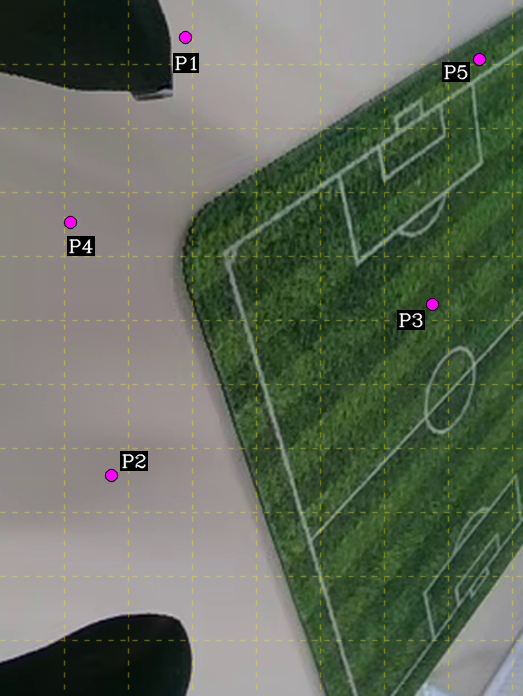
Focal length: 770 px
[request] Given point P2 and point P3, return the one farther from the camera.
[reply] point P3
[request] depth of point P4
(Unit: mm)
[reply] 161 mm
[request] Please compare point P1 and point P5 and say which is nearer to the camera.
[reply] point P1
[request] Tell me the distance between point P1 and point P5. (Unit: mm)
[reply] 133 mm
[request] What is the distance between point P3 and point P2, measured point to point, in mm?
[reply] 141 mm
